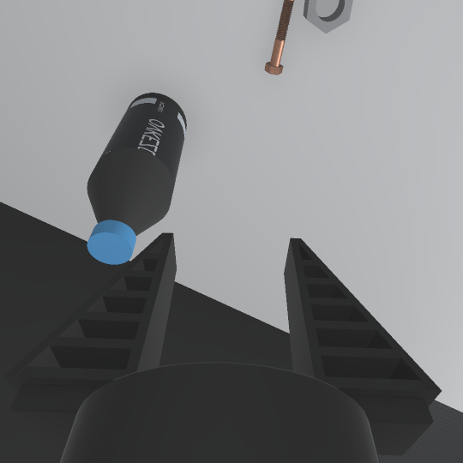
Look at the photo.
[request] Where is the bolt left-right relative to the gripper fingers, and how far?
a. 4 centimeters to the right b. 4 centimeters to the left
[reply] a. 4 centimeters to the right
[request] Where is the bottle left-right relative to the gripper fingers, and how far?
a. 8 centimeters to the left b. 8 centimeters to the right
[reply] a. 8 centimeters to the left
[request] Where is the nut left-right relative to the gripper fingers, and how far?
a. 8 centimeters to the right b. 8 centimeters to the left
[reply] a. 8 centimeters to the right
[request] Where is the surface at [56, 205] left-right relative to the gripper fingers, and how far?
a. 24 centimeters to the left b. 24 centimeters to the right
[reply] a. 24 centimeters to the left
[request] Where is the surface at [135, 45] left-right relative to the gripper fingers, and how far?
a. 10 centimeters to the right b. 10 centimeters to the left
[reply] b. 10 centimeters to the left
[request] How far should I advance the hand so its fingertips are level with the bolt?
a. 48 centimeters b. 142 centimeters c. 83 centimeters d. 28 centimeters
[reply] d. 28 centimeters
